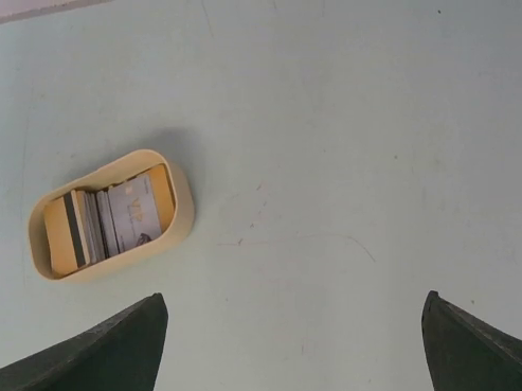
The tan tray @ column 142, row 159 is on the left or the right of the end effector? Easy: left.
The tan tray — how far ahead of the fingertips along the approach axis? Around 307 mm forward.
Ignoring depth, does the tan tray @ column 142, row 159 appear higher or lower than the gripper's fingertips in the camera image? The tan tray @ column 142, row 159 is higher in the camera image.
